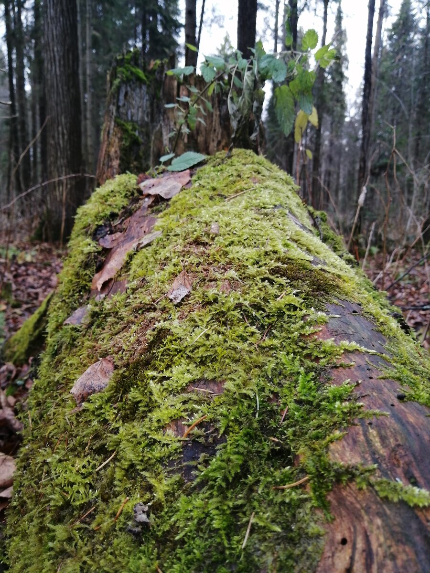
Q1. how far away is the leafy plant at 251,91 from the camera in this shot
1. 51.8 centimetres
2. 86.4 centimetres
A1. 2.

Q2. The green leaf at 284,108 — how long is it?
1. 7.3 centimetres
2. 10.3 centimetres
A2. 2.

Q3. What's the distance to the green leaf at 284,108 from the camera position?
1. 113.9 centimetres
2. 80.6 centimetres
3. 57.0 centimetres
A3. 2.

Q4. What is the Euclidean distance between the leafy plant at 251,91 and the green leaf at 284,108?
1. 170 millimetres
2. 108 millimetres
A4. 2.

